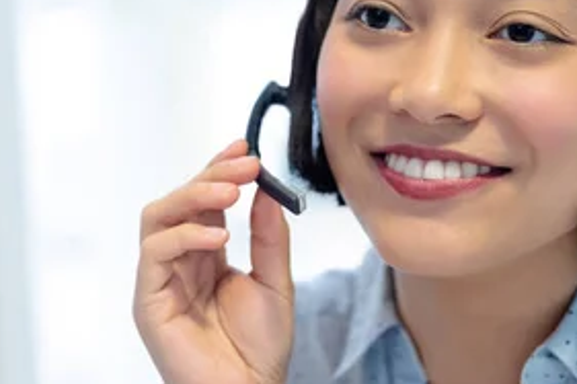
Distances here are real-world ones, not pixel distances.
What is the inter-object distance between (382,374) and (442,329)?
0.25 feet

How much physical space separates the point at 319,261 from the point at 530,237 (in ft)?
4.73

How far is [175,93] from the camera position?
2.48 m

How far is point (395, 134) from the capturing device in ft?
3.41

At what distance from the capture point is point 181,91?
2480mm

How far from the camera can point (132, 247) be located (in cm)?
248

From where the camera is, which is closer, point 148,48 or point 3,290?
point 3,290

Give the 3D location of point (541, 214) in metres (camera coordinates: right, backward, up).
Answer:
(0.21, -1.05, -0.02)

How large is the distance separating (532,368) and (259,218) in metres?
0.28

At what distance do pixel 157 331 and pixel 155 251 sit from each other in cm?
7

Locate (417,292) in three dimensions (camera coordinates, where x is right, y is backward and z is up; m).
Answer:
(0.12, -1.19, -0.09)

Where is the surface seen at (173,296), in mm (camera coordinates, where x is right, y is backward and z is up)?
(-102, -1121, -93)

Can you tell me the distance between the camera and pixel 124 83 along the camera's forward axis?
248 centimetres

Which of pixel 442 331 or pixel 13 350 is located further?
pixel 13 350

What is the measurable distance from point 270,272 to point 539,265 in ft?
0.81

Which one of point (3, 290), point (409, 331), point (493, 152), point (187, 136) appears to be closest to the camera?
point (493, 152)

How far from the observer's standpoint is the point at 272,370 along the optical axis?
1.13m

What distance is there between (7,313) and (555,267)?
107 centimetres

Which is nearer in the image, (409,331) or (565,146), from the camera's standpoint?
(565,146)

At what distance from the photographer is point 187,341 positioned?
1.11 metres

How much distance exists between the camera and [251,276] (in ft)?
3.85

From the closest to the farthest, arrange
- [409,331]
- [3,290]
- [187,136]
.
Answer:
[409,331], [3,290], [187,136]

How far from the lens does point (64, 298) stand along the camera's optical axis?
226 centimetres
